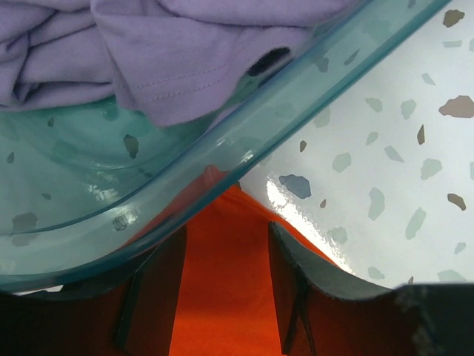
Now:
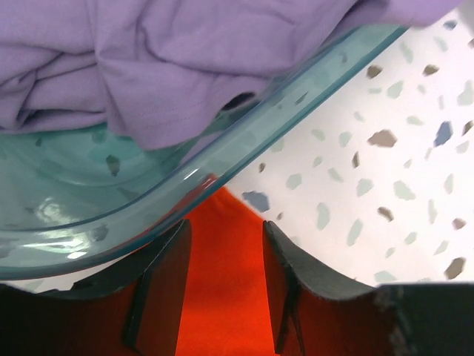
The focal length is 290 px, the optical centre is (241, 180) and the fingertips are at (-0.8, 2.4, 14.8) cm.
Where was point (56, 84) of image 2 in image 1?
[53, 50]
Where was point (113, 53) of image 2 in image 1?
[112, 8]
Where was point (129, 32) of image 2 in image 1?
out of view
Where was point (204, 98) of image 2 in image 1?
[227, 60]
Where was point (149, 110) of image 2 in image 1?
[159, 79]
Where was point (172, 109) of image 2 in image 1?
[187, 76]
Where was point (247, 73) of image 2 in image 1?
[280, 22]
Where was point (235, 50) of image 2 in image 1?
out of view
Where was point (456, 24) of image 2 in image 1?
out of view
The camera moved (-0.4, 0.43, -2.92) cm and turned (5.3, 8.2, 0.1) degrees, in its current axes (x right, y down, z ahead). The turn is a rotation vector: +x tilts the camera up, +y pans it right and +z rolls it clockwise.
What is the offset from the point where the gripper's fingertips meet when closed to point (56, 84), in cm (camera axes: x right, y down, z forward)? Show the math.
Same point in image 1: (53, 50)
Lens distortion: small
Corrected for the turn = (53, 50) rotated by (-5.3, -8.2, -0.1) degrees = (-3, 69)
Disparity in x = -3 − 56 = -59 px
Pixels from centre = -3 − 241 = -244 px
Depth = (focal length × move right − pixels from centre × move ahead) / disparity = (290 × (-0.4) − (-244) × (-2.92)) / (-59) = (-116 − 712.48) / (-59) = -828.48 / (-59) = 14.0 cm
Right of the camera ≈ -9.1 cm
Down from the camera ≈ -4.7 cm
Offset = (right, down, depth) − fingertips = (-9.1, -4.7, 14.0) − (-0.8, 2.4, 14.8) = (-8.3, -7.1, -0.8) cm
Between the fingers? no
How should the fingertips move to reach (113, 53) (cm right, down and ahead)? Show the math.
Same point in image 1: (112, 8)
Lens distortion: small
Corrected for the turn = (112, 8) rotated by (-5.3, -8.2, -0.1) degrees = (67, 31)
Disparity in x = 67 − 113 = -46 px
Pixels from centre = 67 − 241 = -174 px
Depth = (focal length × move right − pixels from centre × move ahead) / disparity = (290 × (-0.4) − (-174) × (-2.92)) / (-46) = (-116 − 508.08) / (-46) = -624.08 / (-46) = 13.6 cm
Right of the camera = (x − centre x) × depth / focal length = (113 − 241) × 13.6 / 290 = -6.0 cm
Down from the camera = (y − centre y) × depth / focal length = (53 − 180) × 13.6 / 290 = -6.0 cm
Offset = (right, down, depth) − fingertips = (-6.0, -6.0, 13.6) − (-0.8, 2.4, 14.8) = (-5.2, -8.4, -1.2) cm
Between the fingers? no
